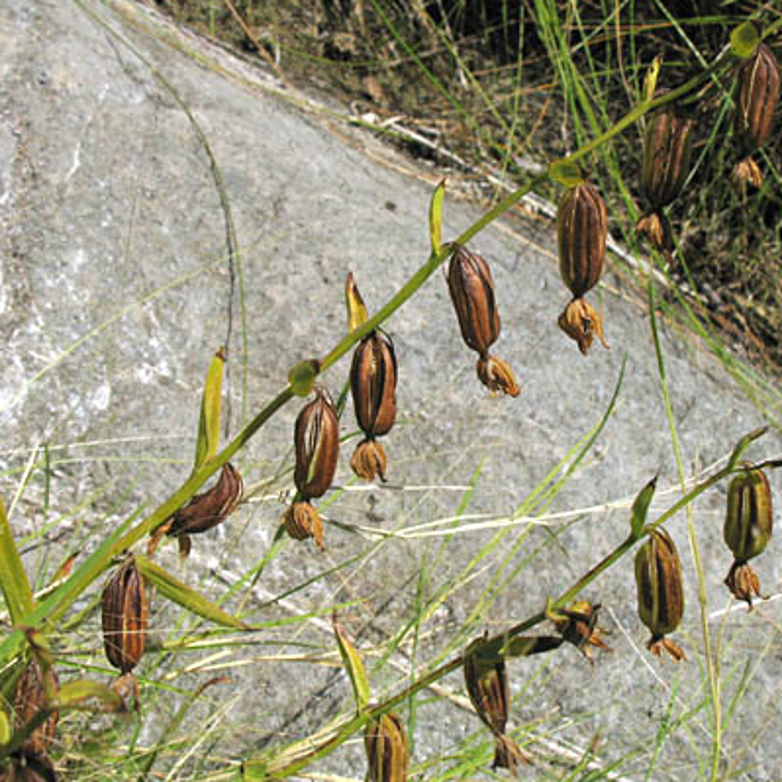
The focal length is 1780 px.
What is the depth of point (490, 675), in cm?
32.9
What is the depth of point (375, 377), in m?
0.329
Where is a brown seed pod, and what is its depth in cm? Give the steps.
Position in the image: (373, 402)
Opposite edges: (369, 479), (377, 332)
Size in the image = √((377 − 369)² + (479 − 332)²) = 147 px
Real size ≈ 2.7 cm
Depth = focal length × real size ÷ size in the image = 1780 × 2.7 ÷ 147 = 32.7 cm
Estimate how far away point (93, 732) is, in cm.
41.2
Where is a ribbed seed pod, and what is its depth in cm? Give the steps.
Position in the image: (581, 261)
Opposite edges: (583, 183), (583, 353)
Size in the image = 353 − 183 = 170 px
Real size ≈ 3.1 cm
Depth = focal length × real size ÷ size in the image = 1780 × 3.1 ÷ 170 = 32.5 cm
